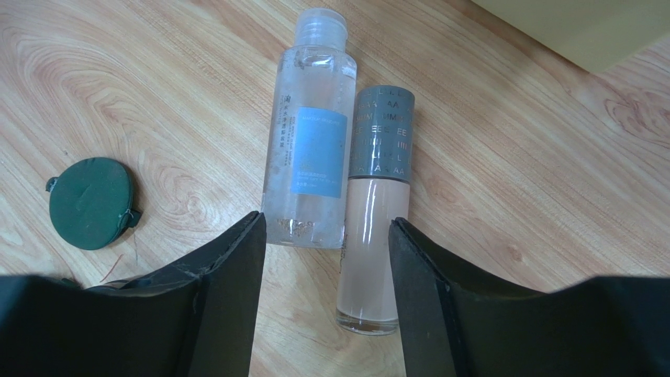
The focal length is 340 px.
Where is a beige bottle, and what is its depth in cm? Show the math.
Location: (380, 168)
Edge pixels: (365, 334), (388, 86)
Apparent size = sqrt((388 - 365)**2 + (334 - 86)**2) = 249 px
Actual size ~ 11.6 cm
Depth = focal length * actual size / apparent size = 340 * 11.6 / 249 = 15.8 cm
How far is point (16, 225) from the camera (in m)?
0.197
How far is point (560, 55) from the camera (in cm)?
18.8
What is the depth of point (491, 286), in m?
0.075
